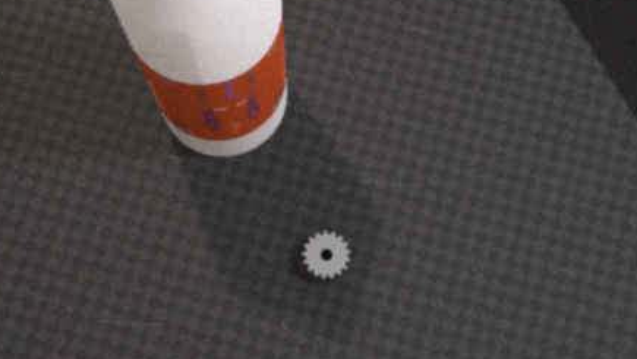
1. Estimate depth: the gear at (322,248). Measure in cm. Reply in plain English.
Maybe 67.7 centimeters.
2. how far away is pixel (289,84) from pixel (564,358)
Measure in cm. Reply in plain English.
The distance is about 26.2 centimeters.
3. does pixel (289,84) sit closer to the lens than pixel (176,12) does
No.
